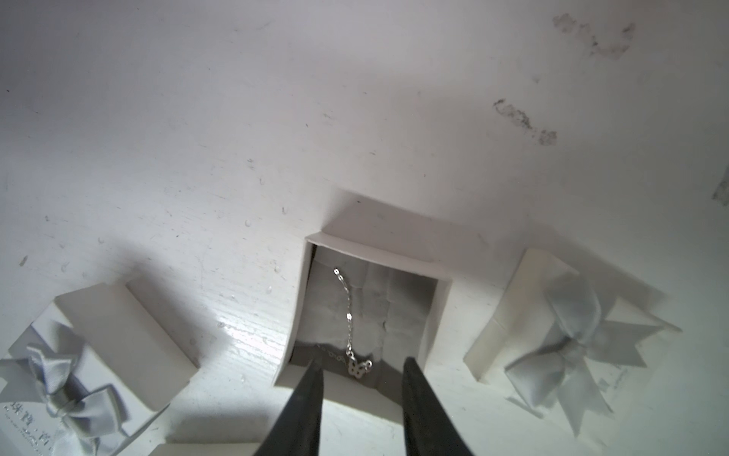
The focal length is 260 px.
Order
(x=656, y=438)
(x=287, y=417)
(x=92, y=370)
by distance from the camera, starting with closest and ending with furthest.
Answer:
(x=287, y=417)
(x=92, y=370)
(x=656, y=438)

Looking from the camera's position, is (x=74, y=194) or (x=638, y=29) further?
(x=74, y=194)

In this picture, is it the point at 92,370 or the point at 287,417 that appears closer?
the point at 287,417

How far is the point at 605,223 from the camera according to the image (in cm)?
14.3

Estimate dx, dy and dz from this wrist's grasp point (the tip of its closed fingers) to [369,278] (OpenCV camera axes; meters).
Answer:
(0.004, -0.023, 0.050)

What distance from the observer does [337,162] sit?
14.9 centimetres

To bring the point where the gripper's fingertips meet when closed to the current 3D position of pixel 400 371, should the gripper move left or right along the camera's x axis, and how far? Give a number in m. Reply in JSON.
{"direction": "right", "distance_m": 0.020}

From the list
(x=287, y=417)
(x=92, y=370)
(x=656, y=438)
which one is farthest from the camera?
(x=656, y=438)

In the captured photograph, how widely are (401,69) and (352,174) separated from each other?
61mm

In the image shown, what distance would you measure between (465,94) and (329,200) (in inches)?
3.71

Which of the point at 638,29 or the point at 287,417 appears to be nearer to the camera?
the point at 287,417

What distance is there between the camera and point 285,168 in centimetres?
15.0

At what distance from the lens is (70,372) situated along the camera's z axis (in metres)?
0.125

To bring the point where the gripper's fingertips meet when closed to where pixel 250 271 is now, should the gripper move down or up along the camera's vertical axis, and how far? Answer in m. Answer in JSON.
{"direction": "up", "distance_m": 0.025}

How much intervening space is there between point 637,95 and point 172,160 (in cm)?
26.5

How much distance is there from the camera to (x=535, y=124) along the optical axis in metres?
0.142

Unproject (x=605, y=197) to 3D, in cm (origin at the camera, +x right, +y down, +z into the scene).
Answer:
(13.6, -1.4, 14.2)

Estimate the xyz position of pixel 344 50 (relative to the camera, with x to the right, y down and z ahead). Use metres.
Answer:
(-0.010, -0.092, 0.145)

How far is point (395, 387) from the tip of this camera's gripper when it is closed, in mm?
56

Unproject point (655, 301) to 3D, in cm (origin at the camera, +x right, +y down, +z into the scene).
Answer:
(16.5, 4.0, 14.4)

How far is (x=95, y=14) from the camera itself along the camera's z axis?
0.499 feet

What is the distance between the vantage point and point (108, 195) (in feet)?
0.516

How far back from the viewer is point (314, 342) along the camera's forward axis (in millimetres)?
150

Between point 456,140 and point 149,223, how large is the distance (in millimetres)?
189

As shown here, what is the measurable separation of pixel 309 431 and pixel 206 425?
14.2cm

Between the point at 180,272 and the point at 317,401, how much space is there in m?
0.127

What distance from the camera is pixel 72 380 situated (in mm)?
126
